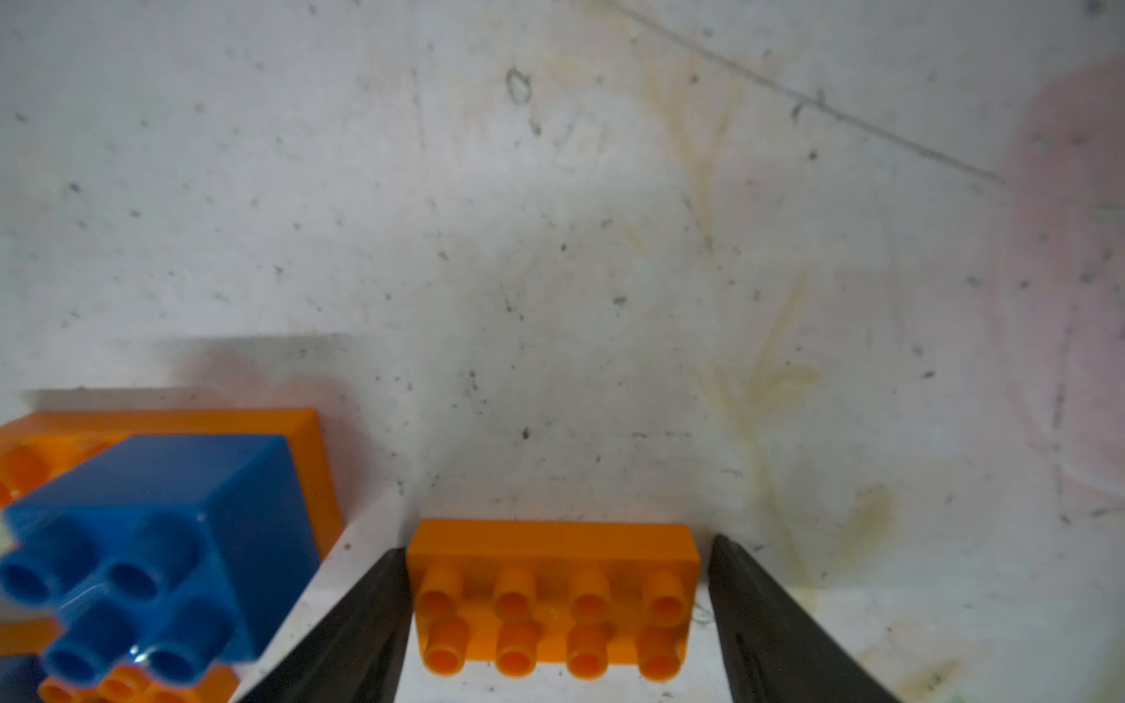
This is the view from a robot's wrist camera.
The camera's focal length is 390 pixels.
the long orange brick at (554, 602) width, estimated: 31mm
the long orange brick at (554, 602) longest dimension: 60mm
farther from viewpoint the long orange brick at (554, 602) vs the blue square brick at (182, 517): The long orange brick
